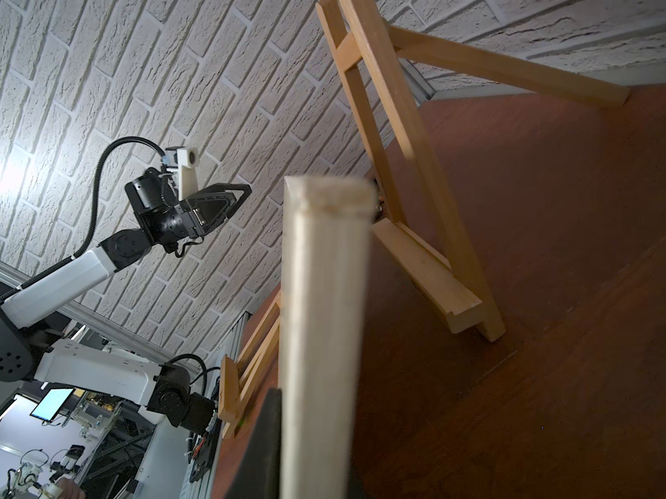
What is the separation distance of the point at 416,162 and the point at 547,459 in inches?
7.32

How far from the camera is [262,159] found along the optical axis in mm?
711

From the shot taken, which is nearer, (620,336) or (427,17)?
(620,336)

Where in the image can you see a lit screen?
(52, 404)

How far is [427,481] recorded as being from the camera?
0.745 ft

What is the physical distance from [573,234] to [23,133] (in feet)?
3.425

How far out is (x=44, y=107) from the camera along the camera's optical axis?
0.583 metres

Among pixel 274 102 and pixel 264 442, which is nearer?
pixel 264 442

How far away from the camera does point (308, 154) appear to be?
727 mm

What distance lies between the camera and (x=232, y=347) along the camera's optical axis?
0.776 metres

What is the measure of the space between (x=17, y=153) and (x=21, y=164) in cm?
2.5

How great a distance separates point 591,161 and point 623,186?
4.0cm

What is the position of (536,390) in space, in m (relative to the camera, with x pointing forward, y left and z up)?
(0.206, -0.133, -0.087)

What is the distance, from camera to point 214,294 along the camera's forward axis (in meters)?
0.829

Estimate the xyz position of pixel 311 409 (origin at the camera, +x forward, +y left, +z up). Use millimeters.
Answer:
(54, 4, -29)

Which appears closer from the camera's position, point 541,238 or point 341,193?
point 341,193

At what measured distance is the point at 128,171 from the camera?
2.181ft

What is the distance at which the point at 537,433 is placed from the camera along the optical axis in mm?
194
